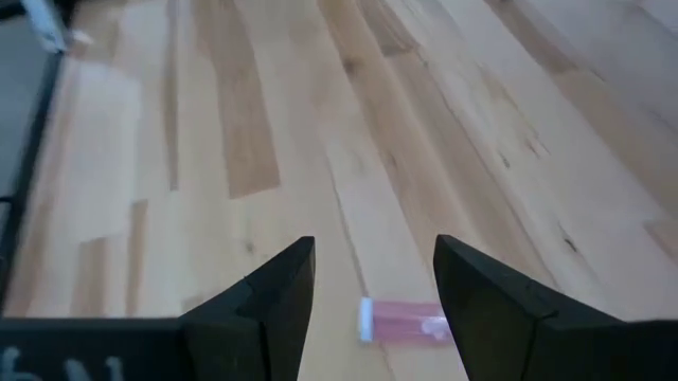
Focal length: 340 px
> How far is the pink white-capped bottle at column 404, row 320 from the fingertips, broken down into sideways, up-down and forward-back in millimeters?
right 29 millimeters, down 101 millimeters, forward 84 millimeters
